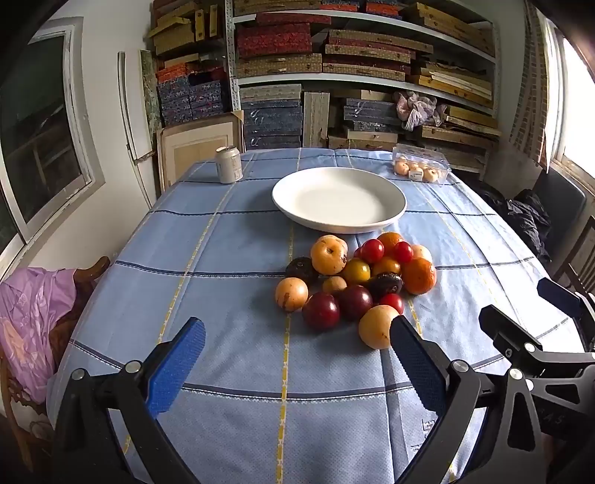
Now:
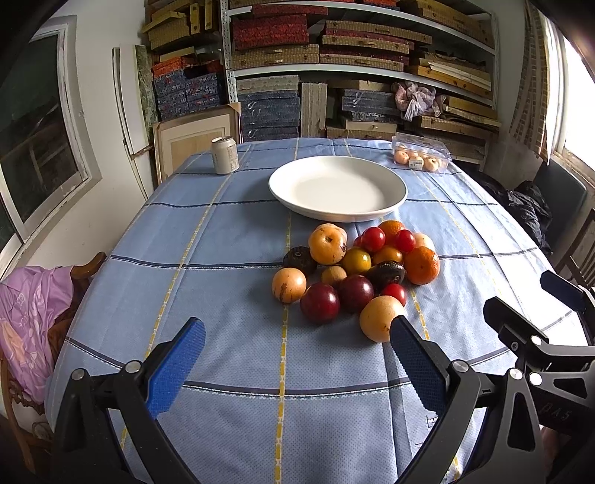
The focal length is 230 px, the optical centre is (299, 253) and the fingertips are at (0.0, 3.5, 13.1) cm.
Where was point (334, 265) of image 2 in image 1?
[335, 275]
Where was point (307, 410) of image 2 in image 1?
[308, 413]
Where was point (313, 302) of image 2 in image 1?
[314, 311]
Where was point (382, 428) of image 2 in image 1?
[379, 431]
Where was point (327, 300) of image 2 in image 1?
[328, 308]
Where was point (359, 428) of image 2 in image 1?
[357, 431]
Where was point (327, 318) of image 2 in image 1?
[328, 326]
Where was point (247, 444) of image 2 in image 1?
[251, 445]
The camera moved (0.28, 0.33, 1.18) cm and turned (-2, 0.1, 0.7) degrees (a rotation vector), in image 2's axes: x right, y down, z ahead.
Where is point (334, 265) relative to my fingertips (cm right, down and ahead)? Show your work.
Same point in image 1: (335, 275)
Lens distortion: small
Corrected for the turn = (335, 275) rotated by (2, -0.1, -0.7) degrees = (335, 266)
Disparity in x = 335 - 334 = 1 px, too small to triangulate
Depth ~ 27.1 cm
Right of the camera ~ 4.3 cm
Down from the camera ~ 1.4 cm
From the fingertips = (right, down, depth) - fingertips = (4.3, 1.4, 27.1) - (0.0, 3.5, 13.1) = (4.3, -2.1, 14.0) cm
Is that point where the fingertips would close? no
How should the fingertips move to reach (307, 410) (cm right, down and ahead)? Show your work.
Same point in image 1: (308, 413)
Lens distortion: too large to triangulate
Depth ~ 16.8 cm
Right of the camera ~ 0.7 cm
Down from the camera ~ 13.9 cm
From the fingertips = (right, down, depth) - fingertips = (0.7, 13.9, 16.8) - (0.0, 3.5, 13.1) = (0.7, 10.4, 3.7) cm
Is that point where the fingertips would close? no
